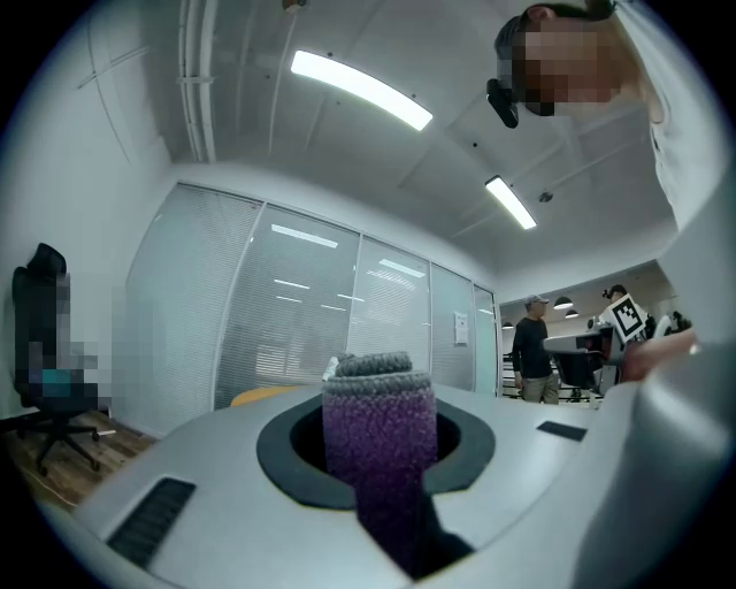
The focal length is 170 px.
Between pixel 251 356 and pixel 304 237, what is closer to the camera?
pixel 251 356

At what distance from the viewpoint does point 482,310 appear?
289.6 cm

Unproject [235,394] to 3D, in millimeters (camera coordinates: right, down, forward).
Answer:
(-1086, 806, 1053)

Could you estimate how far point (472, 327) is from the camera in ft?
8.40

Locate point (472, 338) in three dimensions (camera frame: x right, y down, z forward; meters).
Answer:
(1.604, 0.734, 2.503)

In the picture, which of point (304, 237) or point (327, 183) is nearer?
point (304, 237)

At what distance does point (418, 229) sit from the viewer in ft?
8.12

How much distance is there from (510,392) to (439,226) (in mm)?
3429

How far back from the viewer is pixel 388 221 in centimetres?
222.1

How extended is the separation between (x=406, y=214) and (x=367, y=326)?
176.2 centimetres

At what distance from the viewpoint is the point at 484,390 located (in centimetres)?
245.9

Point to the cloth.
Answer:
[378,443]

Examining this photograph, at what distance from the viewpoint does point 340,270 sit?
1.75 m

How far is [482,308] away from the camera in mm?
2907

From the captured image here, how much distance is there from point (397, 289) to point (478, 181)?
214.3 cm

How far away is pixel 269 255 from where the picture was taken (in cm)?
144.3

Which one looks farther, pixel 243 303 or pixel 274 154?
pixel 274 154

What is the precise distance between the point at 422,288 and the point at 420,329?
54.5 centimetres
